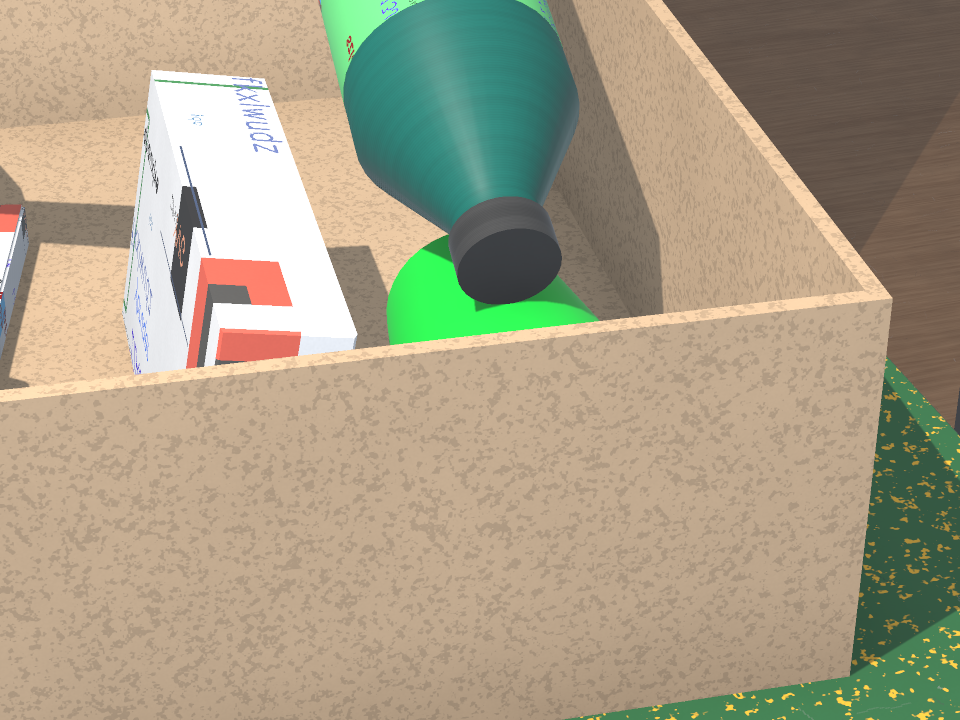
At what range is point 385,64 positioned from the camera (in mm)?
657

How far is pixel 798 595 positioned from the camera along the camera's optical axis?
608 millimetres

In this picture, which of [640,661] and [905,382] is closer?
[640,661]

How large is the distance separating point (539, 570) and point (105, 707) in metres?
0.115

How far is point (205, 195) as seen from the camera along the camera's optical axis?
66.1 centimetres

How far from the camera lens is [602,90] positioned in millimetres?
790

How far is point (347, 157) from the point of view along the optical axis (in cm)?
89.2

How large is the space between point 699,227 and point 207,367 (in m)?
0.213

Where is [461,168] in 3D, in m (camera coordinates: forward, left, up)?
(0.644, 0.005, 0.054)

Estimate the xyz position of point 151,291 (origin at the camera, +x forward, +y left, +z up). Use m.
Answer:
(0.713, 0.103, 0.021)

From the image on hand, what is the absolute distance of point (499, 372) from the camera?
55.0 cm

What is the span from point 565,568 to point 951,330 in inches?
65.43

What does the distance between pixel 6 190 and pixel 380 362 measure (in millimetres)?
368

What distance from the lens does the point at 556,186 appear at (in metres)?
0.872

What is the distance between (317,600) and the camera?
572mm

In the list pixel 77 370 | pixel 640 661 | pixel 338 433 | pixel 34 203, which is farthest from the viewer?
pixel 34 203

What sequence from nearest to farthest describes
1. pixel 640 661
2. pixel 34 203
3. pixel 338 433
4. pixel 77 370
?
pixel 338 433, pixel 640 661, pixel 77 370, pixel 34 203

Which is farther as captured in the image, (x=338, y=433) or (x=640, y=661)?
(x=640, y=661)

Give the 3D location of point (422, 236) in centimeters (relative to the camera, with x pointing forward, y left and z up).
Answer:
(83.7, 2.1, 4.5)

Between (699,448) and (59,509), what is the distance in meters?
0.159

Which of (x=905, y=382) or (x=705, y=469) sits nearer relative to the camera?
(x=705, y=469)

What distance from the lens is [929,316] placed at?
2.211 m

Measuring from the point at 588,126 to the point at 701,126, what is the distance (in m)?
0.134
